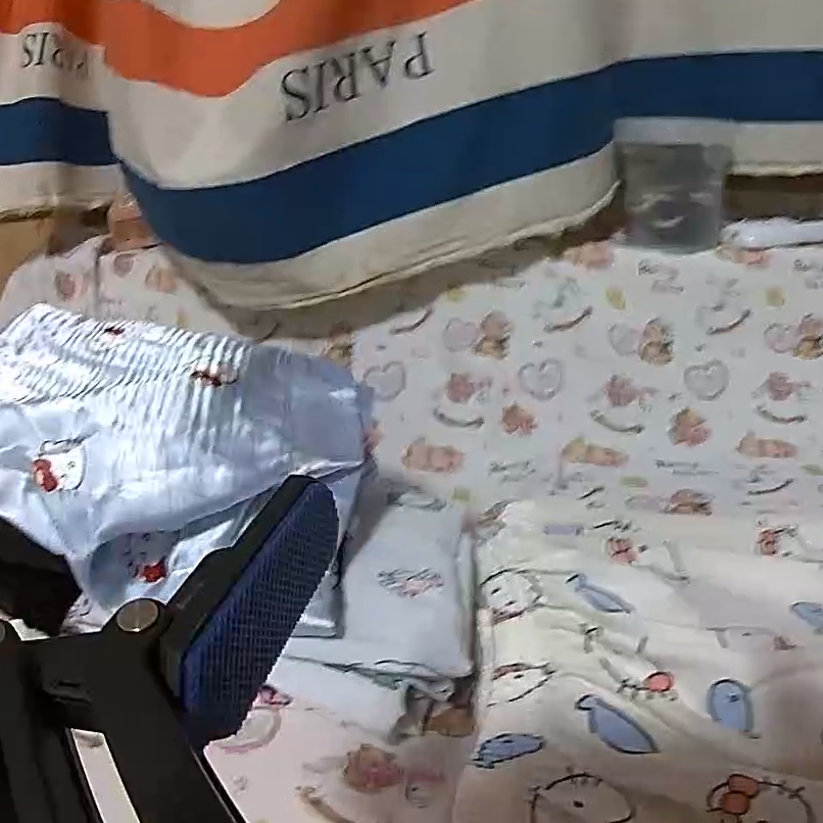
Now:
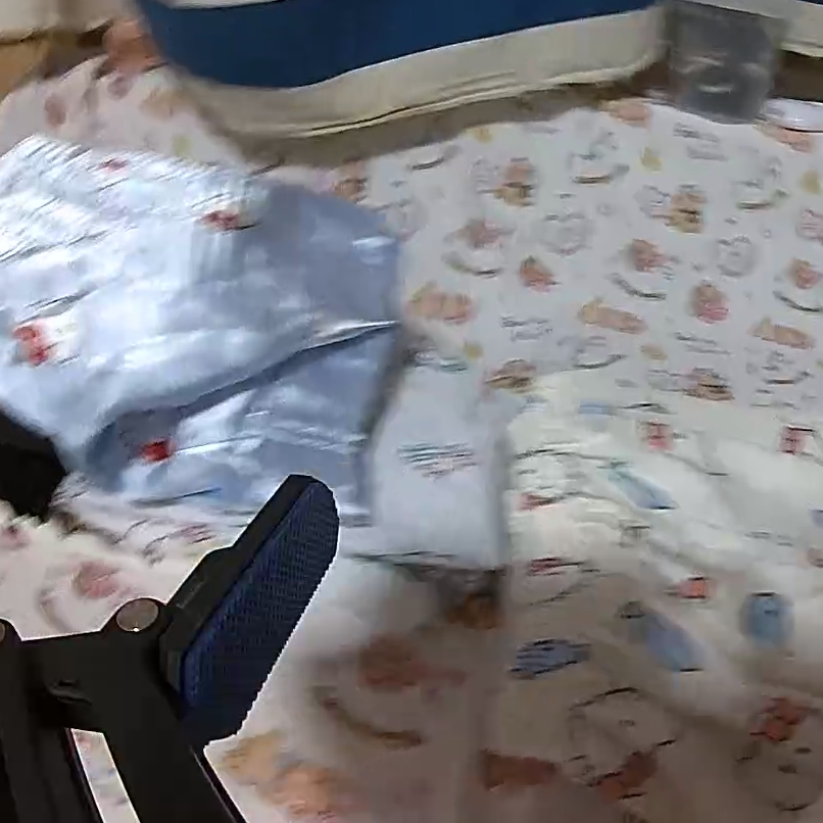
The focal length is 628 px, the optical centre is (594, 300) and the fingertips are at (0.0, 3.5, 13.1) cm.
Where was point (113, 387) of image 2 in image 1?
[112, 511]
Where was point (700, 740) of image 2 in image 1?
[660, 820]
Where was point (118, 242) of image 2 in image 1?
[118, 394]
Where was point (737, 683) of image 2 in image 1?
[694, 763]
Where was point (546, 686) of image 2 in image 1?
[504, 774]
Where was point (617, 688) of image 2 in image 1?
[574, 773]
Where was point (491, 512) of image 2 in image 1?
[463, 627]
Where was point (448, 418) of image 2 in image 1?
[426, 548]
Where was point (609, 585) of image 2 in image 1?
[568, 683]
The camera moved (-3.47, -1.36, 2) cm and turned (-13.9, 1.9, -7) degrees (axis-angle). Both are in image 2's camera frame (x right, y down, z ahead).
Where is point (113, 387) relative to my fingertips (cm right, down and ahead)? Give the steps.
Same point in image 1: (112, 511)
Lens distortion: too large to triangulate
Depth ≈ 15.1 cm
Right of the camera ≈ -14.9 cm
Down from the camera ≈ 2.7 cm
From the fingertips = (right, down, depth) − fingertips = (-14.9, 2.7, 15.1) − (0.0, 3.5, 13.1) = (-14.9, -0.8, 2.0) cm
Is that point where the fingertips would close? no
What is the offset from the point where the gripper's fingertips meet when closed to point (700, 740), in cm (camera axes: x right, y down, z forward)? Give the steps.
Same point in image 1: (660, 820)
Lens distortion: too large to triangulate
Depth ≈ 16.2 cm
Right of the camera ≈ 3.4 cm
Down from the camera ≈ 14.1 cm
From the fingertips = (right, down, depth) − fingertips = (3.4, 14.1, 16.2) − (0.0, 3.5, 13.1) = (3.4, 10.6, 3.1) cm
Is that point where the fingertips would close? no
